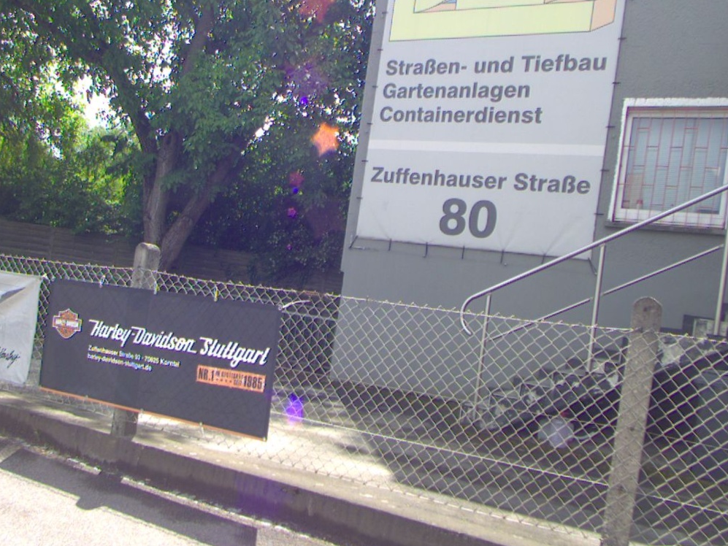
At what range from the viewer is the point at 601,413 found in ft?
28.0

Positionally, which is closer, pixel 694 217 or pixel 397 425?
pixel 397 425

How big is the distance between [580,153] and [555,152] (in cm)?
29

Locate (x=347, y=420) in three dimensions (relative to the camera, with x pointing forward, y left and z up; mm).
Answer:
(7191, 174, -1425)

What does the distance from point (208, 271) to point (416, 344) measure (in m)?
9.00

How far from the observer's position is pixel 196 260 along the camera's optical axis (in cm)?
1732

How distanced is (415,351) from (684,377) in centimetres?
600

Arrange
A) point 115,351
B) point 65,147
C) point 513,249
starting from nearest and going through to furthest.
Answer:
1. point 115,351
2. point 513,249
3. point 65,147

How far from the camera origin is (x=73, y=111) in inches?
869

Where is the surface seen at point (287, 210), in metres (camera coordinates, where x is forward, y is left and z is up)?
(17.49, 1.90, 1.45)

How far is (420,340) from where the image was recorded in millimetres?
9446

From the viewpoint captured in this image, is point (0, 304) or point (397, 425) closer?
point (0, 304)

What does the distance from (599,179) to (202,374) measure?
592 centimetres

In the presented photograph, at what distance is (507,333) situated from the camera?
9039mm

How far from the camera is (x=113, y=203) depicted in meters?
19.5

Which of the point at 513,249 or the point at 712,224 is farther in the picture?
the point at 513,249

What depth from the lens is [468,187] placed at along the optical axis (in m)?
9.38

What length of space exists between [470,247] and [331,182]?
911 cm

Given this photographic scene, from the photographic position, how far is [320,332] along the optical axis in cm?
1678

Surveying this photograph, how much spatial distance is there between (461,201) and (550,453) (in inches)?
142

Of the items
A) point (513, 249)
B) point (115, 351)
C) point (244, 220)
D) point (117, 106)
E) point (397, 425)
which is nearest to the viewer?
point (115, 351)

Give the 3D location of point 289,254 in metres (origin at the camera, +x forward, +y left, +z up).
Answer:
(16.76, 1.76, 0.41)

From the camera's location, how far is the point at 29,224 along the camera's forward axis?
19479mm
